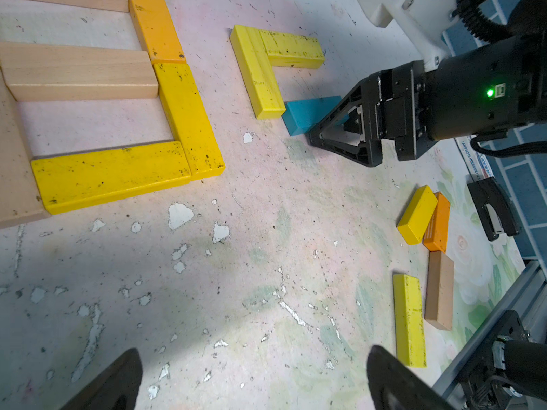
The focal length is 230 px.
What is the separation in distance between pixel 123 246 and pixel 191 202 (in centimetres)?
5.6

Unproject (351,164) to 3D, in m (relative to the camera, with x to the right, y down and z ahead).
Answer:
(0.094, -0.045, 0.295)

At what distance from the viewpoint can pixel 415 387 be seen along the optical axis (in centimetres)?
6.9

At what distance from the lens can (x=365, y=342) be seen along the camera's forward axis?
0.23m

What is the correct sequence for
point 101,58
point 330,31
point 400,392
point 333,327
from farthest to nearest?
1. point 330,31
2. point 333,327
3. point 101,58
4. point 400,392

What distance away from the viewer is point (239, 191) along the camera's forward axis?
204 mm

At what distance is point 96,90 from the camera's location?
0.16 m

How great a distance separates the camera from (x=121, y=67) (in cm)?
16.6

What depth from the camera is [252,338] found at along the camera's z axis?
17.6cm

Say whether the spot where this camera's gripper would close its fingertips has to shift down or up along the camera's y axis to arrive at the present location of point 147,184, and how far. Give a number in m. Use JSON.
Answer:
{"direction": "up", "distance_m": 0.069}

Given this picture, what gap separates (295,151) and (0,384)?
263mm

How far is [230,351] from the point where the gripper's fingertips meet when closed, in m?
0.09

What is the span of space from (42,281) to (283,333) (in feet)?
0.56

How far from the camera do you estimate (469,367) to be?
0.30 m

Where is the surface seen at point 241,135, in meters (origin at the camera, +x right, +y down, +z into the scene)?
(-0.032, -0.061, 0.222)

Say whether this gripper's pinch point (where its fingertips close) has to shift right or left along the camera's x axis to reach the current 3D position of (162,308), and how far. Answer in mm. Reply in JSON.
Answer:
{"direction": "left", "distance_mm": 69}

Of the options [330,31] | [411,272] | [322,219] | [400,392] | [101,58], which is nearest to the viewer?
[400,392]

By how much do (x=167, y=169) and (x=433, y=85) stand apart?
20.0 centimetres

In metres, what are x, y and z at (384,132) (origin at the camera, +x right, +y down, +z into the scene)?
(0.086, -0.052, 0.193)

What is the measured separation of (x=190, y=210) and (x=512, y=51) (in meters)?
0.23

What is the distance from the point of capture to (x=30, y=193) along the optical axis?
0.391 feet

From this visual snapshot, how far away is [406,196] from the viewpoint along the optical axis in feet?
1.11

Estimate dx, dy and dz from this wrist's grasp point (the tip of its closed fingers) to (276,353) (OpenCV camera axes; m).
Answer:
(0.010, 0.057, 0.091)

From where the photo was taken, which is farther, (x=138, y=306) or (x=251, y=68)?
(x=251, y=68)

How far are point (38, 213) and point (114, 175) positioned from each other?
4.4cm

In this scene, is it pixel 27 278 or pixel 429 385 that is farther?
pixel 429 385

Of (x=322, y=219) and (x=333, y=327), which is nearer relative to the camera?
(x=333, y=327)
